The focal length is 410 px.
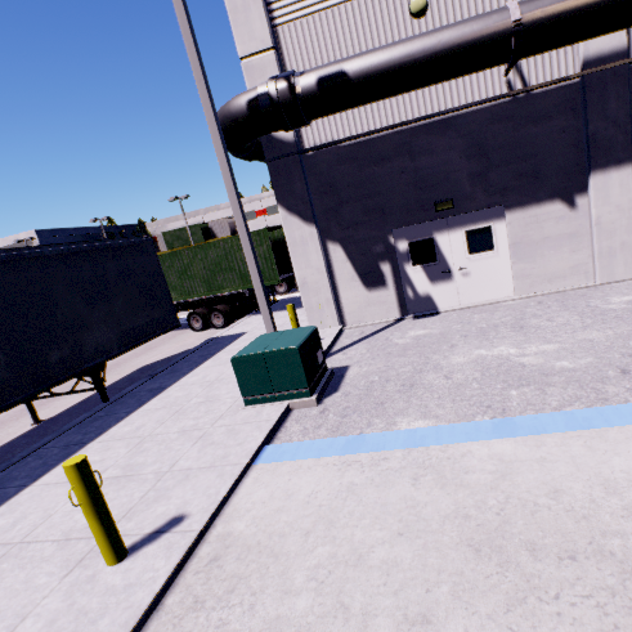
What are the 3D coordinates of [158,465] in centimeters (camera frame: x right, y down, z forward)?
(-232, 225, 633)

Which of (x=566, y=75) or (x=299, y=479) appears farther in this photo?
(x=566, y=75)

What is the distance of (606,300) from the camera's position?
8911 mm

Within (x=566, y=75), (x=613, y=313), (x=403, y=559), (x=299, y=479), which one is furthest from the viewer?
(x=566, y=75)

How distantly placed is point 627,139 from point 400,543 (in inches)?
422

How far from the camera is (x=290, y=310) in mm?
10600

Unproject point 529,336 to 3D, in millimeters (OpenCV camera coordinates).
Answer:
(4349, 425, 7962)

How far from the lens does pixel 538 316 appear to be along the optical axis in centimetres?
906

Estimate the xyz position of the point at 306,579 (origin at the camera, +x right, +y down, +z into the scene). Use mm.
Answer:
(-66, 2337, 3570)

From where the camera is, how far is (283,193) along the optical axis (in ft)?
38.4

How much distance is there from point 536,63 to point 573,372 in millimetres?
7869

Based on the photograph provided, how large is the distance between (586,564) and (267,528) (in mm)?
3007

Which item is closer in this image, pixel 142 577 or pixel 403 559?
pixel 403 559

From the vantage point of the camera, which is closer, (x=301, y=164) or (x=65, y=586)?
(x=65, y=586)

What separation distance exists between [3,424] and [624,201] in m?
17.2

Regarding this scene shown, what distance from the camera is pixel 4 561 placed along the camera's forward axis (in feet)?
16.2

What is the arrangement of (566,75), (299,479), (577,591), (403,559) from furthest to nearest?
1. (566,75)
2. (299,479)
3. (403,559)
4. (577,591)

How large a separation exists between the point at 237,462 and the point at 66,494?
2579mm

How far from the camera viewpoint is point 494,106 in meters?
10.0

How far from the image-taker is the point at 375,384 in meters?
7.61

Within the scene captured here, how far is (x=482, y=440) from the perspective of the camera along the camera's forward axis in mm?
4870

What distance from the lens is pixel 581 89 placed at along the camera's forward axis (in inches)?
371

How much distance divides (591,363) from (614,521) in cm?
362
